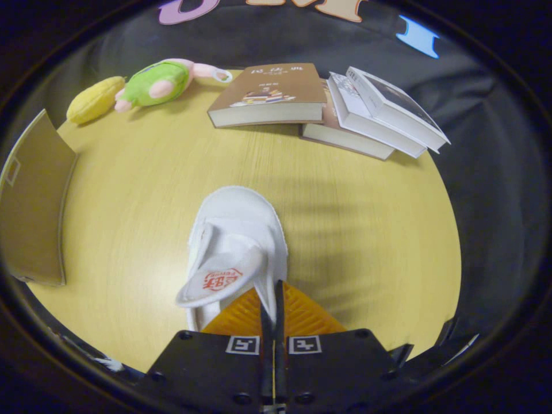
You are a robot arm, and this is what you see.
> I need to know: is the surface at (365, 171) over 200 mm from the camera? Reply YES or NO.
YES.
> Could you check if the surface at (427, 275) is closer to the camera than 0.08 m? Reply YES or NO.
NO.
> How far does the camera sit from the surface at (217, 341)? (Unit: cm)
6.0
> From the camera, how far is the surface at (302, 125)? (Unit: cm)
27.0
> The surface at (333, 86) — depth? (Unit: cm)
28.8
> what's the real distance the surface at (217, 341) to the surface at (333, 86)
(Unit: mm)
435
